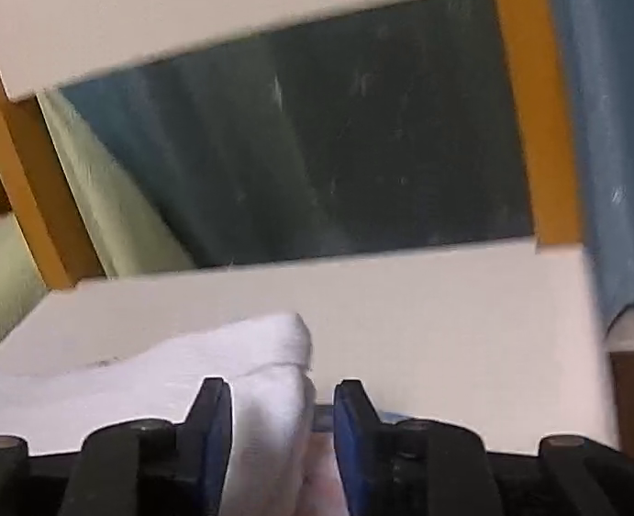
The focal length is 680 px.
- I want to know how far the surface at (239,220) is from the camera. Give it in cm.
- It's about 77.6 cm away.
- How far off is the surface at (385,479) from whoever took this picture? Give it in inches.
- Looks like 3.7 in.
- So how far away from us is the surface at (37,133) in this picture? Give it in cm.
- Depth: 45.2 cm.
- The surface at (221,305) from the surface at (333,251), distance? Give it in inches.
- ~13.6 in
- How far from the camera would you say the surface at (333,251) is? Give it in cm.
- Depth: 73.4 cm.
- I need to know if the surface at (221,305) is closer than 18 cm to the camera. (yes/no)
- No
